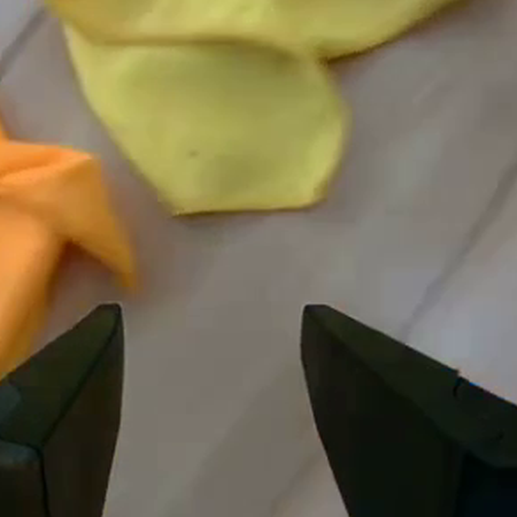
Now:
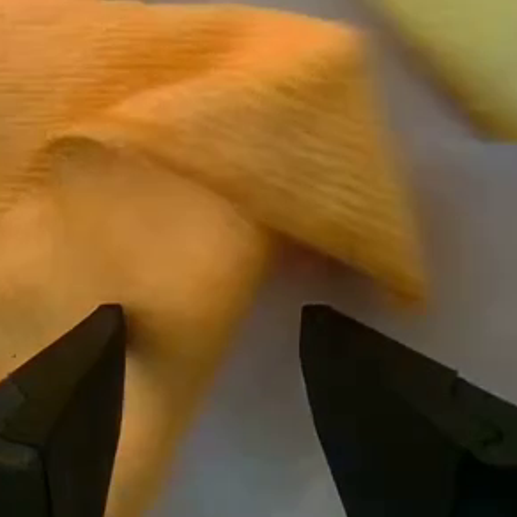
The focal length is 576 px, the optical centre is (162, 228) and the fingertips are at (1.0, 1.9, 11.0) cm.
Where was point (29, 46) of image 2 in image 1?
out of view
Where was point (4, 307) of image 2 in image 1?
out of view
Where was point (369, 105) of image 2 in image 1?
[99, 185]
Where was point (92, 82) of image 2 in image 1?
out of view
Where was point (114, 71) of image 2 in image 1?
[4, 166]
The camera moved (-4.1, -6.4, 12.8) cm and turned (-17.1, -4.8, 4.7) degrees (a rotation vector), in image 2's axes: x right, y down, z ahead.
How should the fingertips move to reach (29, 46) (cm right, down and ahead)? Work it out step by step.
In image 1: out of view, so can't triangulate
Estimated depth ~ 10.7 cm
Right of the camera = (x - centre x) * depth / focal length = (29 - 162) * 10.7 / 576 = -2.5 cm
Down from the camera = (y - centre y) * depth / focal length = (46 - 228) * 10.7 / 576 = -3.4 cm
Offset = (right, down, depth) - fingertips = (-2.5, -3.4, 10.7) - (1.0, 1.9, 11.0) = (-3.5, -5.3, -0.3) cm
Between the fingers? no
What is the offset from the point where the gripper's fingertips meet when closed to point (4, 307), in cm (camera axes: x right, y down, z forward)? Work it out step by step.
In image 1: out of view, so can't triangulate
Estimated depth ~ 11.7 cm
Right of the camera = (x - centre x) * depth / focal length = (4 - 162) * 11.7 / 576 = -3.2 cm
Down from the camera = (y - centre y) * depth / focal length = (307 - 228) * 11.7 / 576 = 1.6 cm
Offset = (right, down, depth) - fingertips = (-3.2, 1.6, 11.7) - (1.0, 1.9, 11.0) = (-4.2, -0.3, 0.7) cm
Between the fingers? maybe
